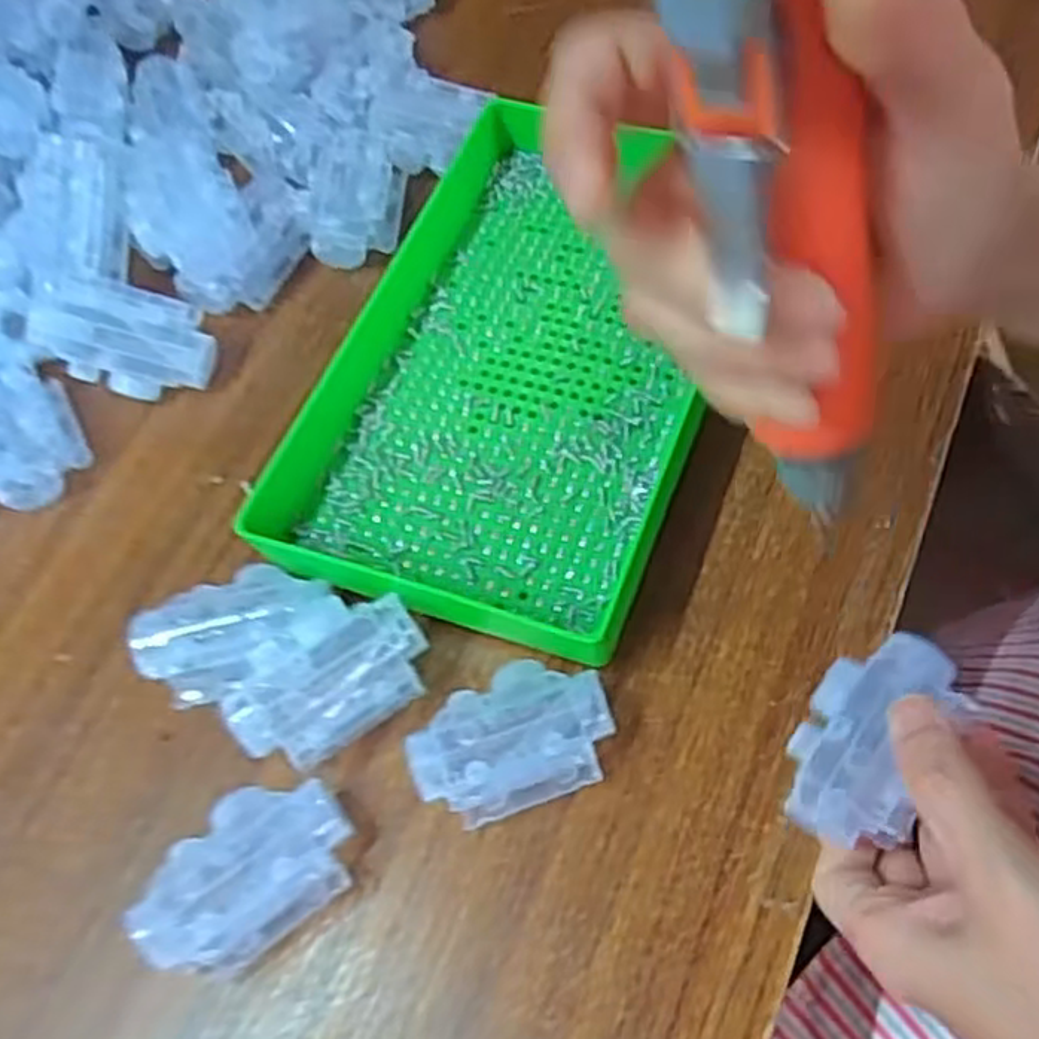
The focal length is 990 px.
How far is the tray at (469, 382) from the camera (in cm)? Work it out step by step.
Edges: (535, 105), (261, 555)
Real size ≈ 22.9 cm
Size in pixels = √((535 − 261)² + (555 − 105)²) = 527 px
Depth = focal length × real size / size in pixels = 990 × 22.9 / 527 = 43.0 cm
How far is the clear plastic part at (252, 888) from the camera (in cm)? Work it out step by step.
Edges: (139, 954), (337, 800)
Real size ≈ 8.4 cm
Size in pixels = √((337 − 139)² + (954 − 800)²) = 251 px
Depth = focal length × real size / size in pixels = 990 × 8.4 / 251 = 33.1 cm
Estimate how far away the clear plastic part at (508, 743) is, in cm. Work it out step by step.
Edges: (412, 776), (608, 701)
Real size ≈ 7.5 cm
Size in pixels = √((608 − 412)² + (776 − 701)²) = 210 px
Depth = focal length × real size / size in pixels = 990 × 7.5 / 210 = 35.4 cm
